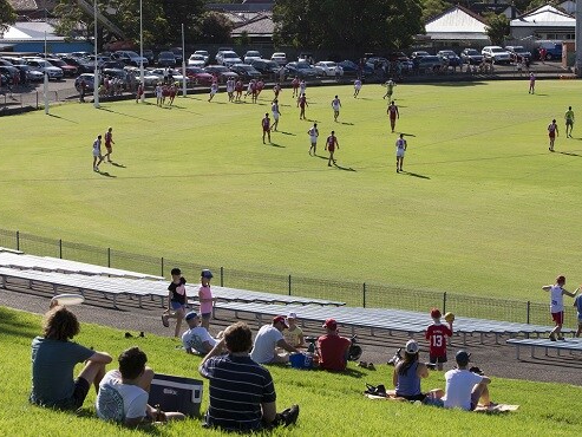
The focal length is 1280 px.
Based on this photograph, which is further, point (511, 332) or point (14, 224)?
point (14, 224)

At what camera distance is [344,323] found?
23674mm

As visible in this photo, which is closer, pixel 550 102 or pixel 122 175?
pixel 122 175

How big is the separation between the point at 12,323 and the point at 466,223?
21594mm

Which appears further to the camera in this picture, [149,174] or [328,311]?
[149,174]

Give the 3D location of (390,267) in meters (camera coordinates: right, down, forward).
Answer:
(2.69, 1.33, 34.74)

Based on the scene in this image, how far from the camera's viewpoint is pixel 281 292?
31994 mm

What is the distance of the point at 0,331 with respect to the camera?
823 inches

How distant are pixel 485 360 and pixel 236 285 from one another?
1096 cm

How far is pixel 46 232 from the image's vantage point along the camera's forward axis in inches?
1598

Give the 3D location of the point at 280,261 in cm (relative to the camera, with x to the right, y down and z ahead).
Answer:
(-29, 119, 3554)

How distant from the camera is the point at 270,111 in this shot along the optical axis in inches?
2890

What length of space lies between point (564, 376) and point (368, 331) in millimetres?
5095

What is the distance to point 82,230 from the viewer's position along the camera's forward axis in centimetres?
4066

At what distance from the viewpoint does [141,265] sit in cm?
3489

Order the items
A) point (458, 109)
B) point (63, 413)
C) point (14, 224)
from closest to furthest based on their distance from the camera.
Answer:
point (63, 413)
point (14, 224)
point (458, 109)

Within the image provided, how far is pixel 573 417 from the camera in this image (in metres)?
16.7

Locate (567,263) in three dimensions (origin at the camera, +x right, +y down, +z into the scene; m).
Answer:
(7.60, 1.25, 35.18)

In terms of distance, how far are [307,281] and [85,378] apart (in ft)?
60.5

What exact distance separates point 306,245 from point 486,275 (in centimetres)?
631

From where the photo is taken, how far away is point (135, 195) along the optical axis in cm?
4752

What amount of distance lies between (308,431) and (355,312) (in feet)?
43.4

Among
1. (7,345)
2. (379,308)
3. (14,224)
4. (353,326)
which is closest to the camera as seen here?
(7,345)
